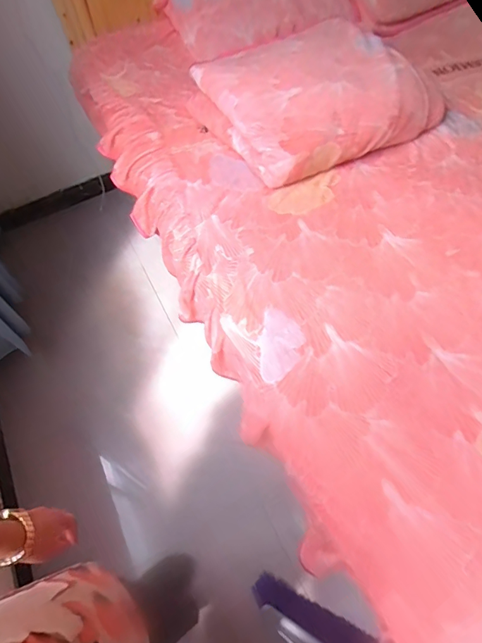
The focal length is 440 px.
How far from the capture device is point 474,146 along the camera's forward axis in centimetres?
110.4

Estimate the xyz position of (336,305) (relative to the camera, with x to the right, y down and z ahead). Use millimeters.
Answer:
(180, -29, 830)

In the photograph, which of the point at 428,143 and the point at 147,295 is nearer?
the point at 428,143

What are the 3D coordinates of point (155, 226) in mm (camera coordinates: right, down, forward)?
(-210, -232, 1079)

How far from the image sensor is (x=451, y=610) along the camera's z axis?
1.878ft

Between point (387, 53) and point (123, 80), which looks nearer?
point (387, 53)

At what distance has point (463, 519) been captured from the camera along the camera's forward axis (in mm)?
616

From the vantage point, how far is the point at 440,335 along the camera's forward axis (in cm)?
78.7

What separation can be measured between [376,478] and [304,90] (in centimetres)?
85.2

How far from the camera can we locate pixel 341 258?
899mm

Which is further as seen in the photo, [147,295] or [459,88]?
[147,295]

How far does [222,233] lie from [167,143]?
37.8 cm

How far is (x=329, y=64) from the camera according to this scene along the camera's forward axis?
3.695ft

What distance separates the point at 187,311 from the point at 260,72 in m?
0.619

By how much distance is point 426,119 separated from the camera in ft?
3.657

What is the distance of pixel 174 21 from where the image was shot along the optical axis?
1380 millimetres

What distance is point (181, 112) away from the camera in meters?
1.185

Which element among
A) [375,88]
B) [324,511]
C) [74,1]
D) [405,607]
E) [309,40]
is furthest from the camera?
[74,1]

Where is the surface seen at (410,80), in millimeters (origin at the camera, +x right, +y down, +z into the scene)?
(411, -583, 1064)

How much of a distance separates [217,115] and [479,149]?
2.165 feet

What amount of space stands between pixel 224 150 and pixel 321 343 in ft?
1.973

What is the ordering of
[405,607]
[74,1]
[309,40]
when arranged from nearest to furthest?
1. [405,607]
2. [309,40]
3. [74,1]

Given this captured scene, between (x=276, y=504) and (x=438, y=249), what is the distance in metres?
0.957
